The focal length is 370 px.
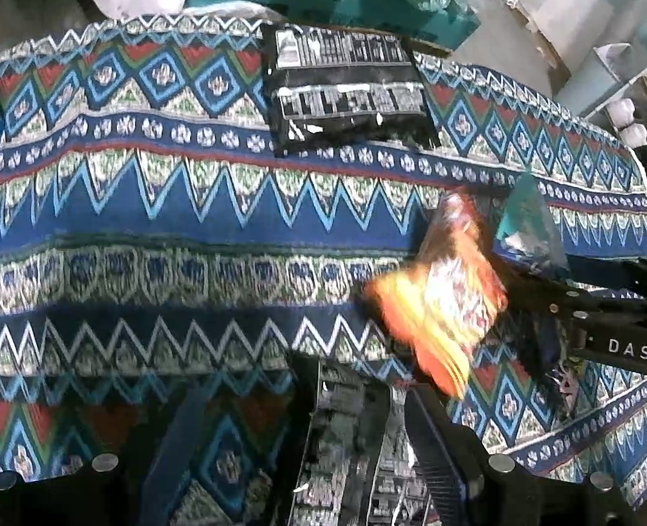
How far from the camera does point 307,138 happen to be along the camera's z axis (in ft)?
0.651

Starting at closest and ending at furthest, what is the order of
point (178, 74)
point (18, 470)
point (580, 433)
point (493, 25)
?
point (18, 470) → point (178, 74) → point (580, 433) → point (493, 25)

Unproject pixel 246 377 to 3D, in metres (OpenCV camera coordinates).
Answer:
(-0.035, 0.052, 0.160)

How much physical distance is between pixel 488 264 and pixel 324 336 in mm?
94

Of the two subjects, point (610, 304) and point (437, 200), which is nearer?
point (610, 304)

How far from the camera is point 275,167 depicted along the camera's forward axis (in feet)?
0.657

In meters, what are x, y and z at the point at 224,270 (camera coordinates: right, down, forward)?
(-0.047, 0.003, 0.171)

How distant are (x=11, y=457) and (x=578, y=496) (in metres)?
0.212

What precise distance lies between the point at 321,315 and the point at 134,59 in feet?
0.614

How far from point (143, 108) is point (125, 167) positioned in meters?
0.040

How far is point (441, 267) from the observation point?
174 mm

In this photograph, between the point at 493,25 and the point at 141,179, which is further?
the point at 493,25

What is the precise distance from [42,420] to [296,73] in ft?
0.722

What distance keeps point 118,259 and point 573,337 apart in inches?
8.13

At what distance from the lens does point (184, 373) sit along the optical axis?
14.6 cm

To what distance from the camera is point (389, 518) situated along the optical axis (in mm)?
128

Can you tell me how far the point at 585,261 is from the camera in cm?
20.2

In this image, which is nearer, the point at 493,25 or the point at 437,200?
the point at 437,200

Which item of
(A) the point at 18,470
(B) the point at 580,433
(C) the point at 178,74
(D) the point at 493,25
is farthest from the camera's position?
(D) the point at 493,25

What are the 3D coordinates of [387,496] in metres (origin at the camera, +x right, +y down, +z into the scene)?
(0.028, 0.096, 0.131)

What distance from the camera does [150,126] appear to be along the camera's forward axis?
0.172 meters

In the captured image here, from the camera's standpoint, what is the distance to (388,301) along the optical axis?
6.57 inches

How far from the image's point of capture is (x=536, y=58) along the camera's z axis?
3.898 ft
